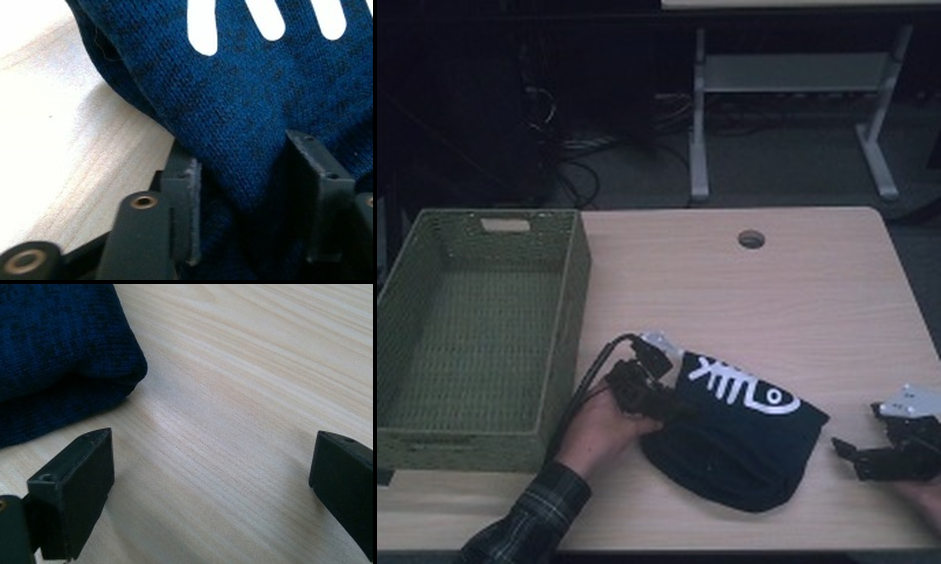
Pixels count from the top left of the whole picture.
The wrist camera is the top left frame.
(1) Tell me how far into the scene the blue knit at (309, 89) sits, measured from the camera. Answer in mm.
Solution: about 90 mm
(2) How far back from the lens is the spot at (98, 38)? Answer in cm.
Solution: about 8.2 cm
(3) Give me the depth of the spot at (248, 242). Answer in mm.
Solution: about 87 mm
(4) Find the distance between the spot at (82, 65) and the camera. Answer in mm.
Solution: about 116 mm
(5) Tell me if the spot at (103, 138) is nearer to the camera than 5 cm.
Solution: no
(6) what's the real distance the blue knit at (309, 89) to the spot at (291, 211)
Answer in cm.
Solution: about 3.8 cm
